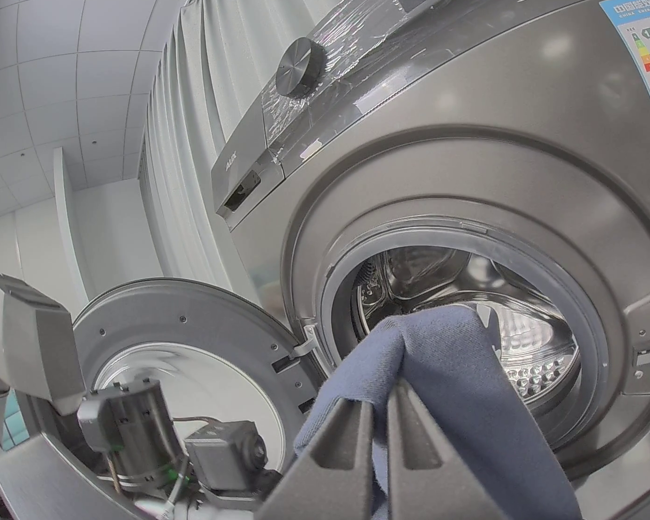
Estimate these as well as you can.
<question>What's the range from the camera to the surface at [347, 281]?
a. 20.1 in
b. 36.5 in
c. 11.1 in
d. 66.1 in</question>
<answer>c</answer>
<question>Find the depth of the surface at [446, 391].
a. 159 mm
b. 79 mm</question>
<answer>b</answer>
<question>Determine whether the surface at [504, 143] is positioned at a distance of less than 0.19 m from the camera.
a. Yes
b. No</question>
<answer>a</answer>
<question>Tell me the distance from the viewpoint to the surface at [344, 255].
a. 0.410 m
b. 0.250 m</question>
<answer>b</answer>
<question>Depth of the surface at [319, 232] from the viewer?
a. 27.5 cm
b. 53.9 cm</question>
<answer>a</answer>
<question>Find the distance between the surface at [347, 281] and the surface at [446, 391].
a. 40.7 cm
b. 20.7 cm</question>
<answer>b</answer>
